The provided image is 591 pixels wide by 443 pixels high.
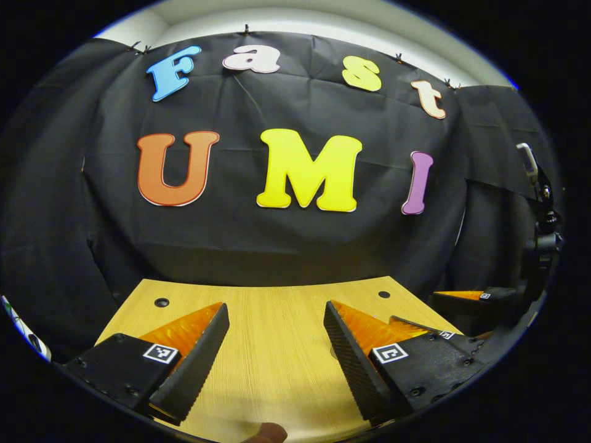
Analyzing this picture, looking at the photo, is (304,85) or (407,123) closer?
(304,85)

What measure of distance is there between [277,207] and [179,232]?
0.295m

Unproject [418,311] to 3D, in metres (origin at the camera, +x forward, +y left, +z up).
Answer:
(0.524, -0.440, -0.352)

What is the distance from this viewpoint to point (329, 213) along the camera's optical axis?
1.922 ft

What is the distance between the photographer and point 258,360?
1.171 feet

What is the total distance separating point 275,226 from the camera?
56.1 centimetres

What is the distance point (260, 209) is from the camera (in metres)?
0.536

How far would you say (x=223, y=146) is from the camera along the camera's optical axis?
0.467 meters

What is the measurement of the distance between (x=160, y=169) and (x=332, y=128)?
0.505 m

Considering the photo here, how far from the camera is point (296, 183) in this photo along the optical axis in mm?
534

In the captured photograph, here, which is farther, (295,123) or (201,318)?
(295,123)

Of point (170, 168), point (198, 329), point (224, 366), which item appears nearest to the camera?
point (198, 329)

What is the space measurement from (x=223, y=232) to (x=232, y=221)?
4.6 cm

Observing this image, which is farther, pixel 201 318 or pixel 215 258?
pixel 215 258

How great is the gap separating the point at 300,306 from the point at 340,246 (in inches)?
10.01

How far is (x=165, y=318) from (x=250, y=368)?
0.285 metres

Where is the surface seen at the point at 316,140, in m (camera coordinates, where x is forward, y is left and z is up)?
(0.512, -0.061, 0.259)

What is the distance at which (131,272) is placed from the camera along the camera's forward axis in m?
0.472

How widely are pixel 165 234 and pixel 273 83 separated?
0.594 metres

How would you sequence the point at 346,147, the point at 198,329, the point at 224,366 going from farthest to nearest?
1. the point at 346,147
2. the point at 224,366
3. the point at 198,329

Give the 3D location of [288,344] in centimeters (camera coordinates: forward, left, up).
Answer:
(42.3, 1.2, -36.5)

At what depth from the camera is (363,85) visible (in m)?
0.473

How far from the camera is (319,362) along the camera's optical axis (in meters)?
0.365
